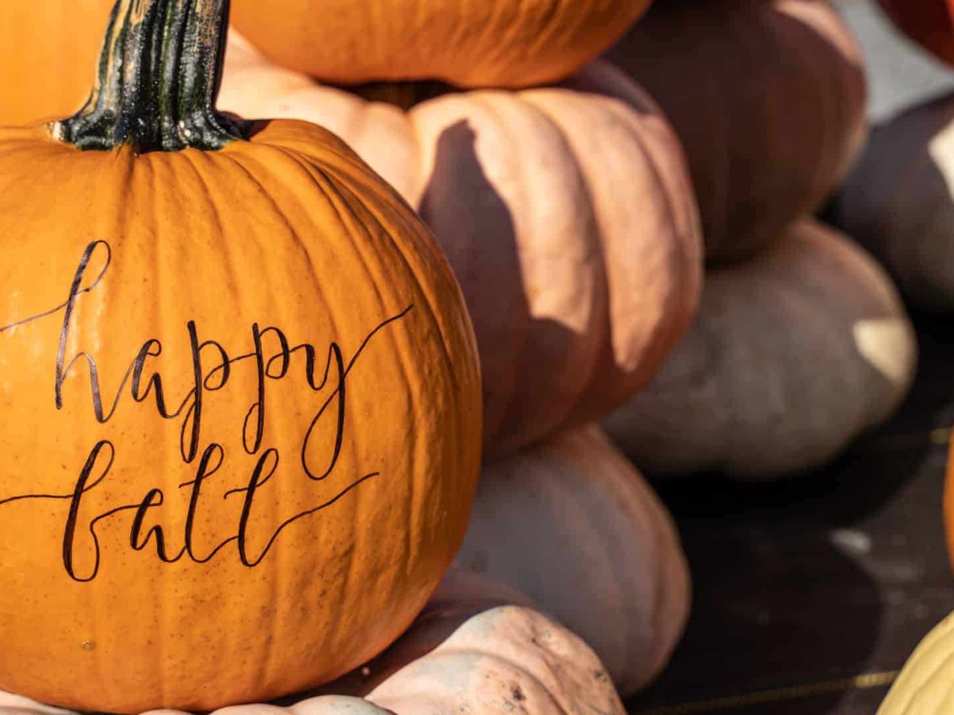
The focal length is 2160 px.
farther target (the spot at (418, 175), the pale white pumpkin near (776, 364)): The pale white pumpkin near (776, 364)
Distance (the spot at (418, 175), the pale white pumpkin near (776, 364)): 418 millimeters
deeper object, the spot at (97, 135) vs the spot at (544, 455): The spot at (544, 455)
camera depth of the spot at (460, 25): 1021 millimeters
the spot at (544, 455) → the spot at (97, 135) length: 372 millimeters
